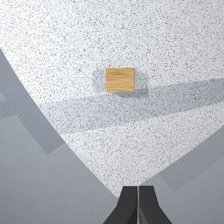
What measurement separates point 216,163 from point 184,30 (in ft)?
4.243

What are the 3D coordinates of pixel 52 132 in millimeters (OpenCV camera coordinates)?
(-403, 133, 1174)

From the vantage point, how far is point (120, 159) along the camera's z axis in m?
0.476

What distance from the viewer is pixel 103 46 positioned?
1.331ft

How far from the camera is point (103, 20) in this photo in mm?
390

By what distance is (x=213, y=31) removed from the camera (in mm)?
400

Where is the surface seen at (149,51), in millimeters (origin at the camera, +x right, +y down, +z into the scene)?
(86, -145, 411)

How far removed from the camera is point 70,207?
133.2 centimetres

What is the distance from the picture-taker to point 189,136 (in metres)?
0.469

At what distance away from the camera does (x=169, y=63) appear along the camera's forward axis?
1.376ft

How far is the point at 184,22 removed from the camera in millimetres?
394

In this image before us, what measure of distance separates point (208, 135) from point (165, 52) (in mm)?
267

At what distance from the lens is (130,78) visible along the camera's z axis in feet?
1.235

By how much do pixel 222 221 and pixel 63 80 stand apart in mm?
2142

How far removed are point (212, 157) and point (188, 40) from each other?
3.932ft

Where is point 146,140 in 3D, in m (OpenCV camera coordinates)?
(0.089, 0.074, 0.465)
